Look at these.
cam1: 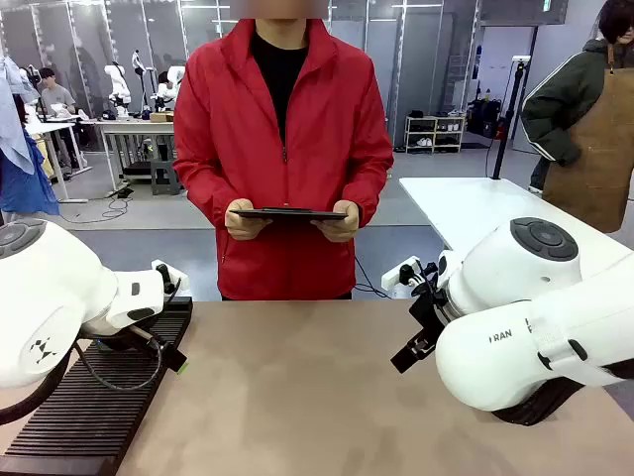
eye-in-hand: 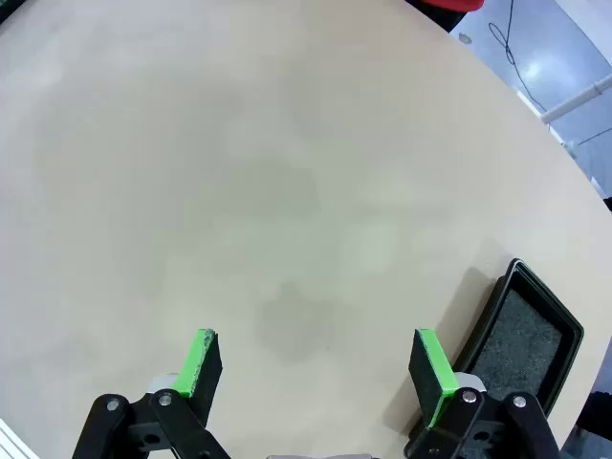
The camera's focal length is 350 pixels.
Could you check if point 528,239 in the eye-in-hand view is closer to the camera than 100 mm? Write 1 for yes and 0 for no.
0
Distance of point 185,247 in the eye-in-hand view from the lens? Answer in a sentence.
Measured from the camera, point 185,247 in the eye-in-hand view is 241 mm away.
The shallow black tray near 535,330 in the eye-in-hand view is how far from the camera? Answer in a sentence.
Seen from the camera, the shallow black tray near 535,330 in the eye-in-hand view lies at a depth of 270 mm.
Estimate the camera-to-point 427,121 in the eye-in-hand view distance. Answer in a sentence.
Seen from the camera, point 427,121 in the eye-in-hand view lies at a depth of 292 mm.
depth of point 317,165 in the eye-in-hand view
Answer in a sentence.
Point 317,165 in the eye-in-hand view appears at a camera distance of 267 mm.
